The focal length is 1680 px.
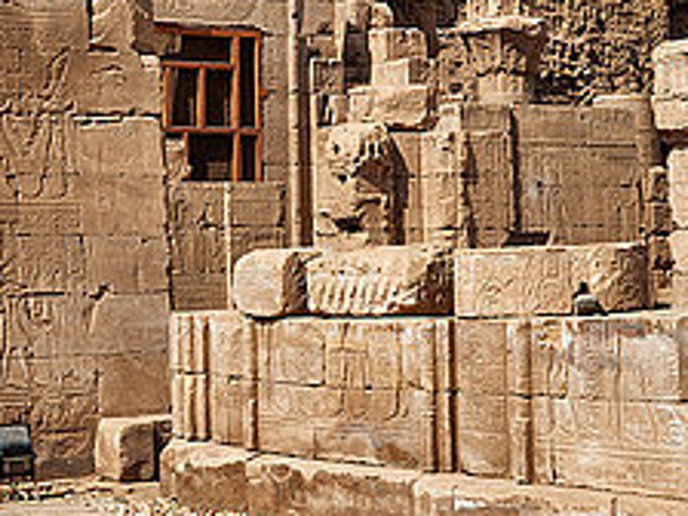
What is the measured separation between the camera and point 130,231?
10.6 m

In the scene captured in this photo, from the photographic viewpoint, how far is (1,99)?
1011 cm

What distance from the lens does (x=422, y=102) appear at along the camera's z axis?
51.5 feet

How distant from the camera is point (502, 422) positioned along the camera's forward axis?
299 inches

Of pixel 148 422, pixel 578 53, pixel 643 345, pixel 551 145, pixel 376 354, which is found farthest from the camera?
pixel 578 53

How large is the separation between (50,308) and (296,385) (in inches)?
89.9

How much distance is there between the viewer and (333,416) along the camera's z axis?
8.46 metres

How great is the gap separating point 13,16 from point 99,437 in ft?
8.65

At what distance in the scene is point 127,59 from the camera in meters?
10.7

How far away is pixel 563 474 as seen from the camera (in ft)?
24.0

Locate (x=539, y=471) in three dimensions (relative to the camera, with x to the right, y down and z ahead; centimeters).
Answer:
(84, 92, 742)

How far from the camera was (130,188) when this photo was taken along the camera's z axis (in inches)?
417

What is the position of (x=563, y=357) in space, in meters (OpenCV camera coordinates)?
(0.94, 0.42, 7.33)

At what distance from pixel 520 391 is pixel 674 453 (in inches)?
33.6

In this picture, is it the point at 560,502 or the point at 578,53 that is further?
the point at 578,53

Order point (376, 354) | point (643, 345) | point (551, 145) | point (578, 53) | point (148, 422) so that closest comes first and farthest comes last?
point (643, 345) → point (376, 354) → point (148, 422) → point (551, 145) → point (578, 53)

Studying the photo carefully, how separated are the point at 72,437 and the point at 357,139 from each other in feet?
16.2

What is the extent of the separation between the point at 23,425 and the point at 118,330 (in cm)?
88

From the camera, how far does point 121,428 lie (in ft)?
33.3

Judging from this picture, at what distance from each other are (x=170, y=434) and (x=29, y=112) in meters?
2.15

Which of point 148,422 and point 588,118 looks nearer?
point 148,422

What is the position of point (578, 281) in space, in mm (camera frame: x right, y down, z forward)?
(1025, 97, 7461)

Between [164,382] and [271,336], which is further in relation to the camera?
[164,382]
